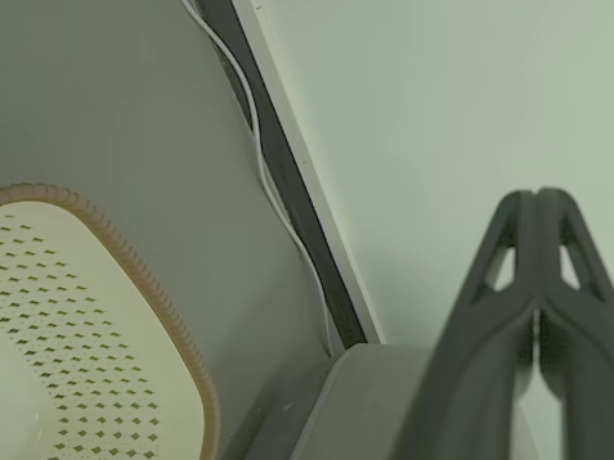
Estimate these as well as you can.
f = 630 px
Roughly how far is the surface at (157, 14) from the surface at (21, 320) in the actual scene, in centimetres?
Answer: approximately 32 centimetres
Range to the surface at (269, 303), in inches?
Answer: approximately 33 inches
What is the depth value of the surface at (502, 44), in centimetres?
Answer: approximately 60 centimetres
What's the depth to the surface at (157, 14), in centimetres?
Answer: approximately 68 centimetres
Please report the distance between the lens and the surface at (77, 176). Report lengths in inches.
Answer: approximately 24 inches
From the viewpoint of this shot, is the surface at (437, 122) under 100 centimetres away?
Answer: yes
